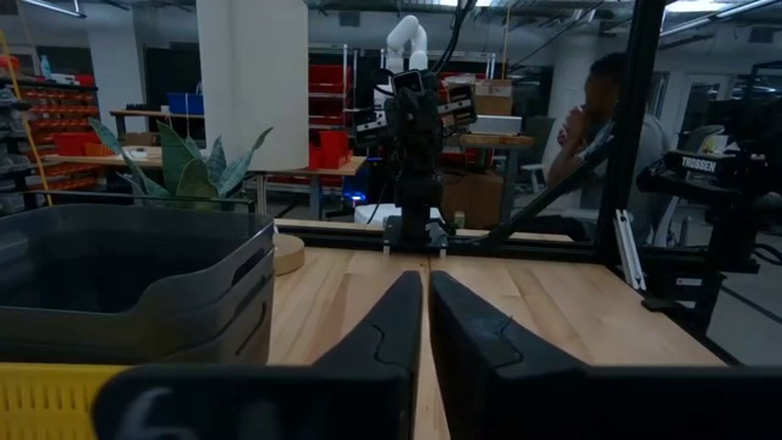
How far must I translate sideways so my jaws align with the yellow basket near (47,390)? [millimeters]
Something like 202 millimeters to the left.
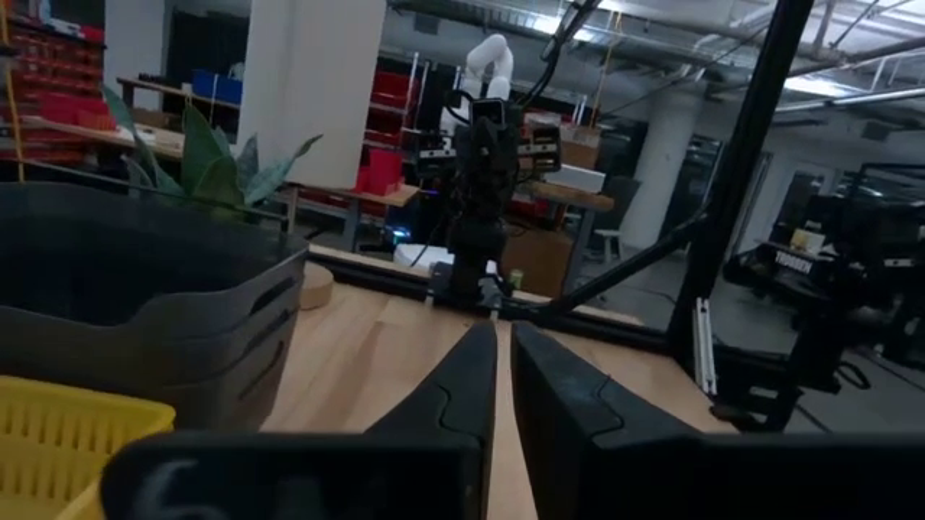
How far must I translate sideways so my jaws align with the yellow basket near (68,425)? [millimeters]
Something like 189 millimeters to the left.
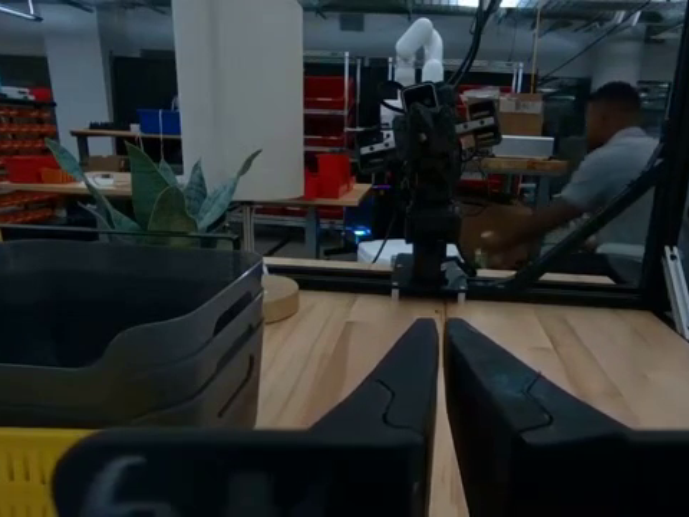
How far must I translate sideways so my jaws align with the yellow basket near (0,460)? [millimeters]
Something like 200 millimeters to the left.
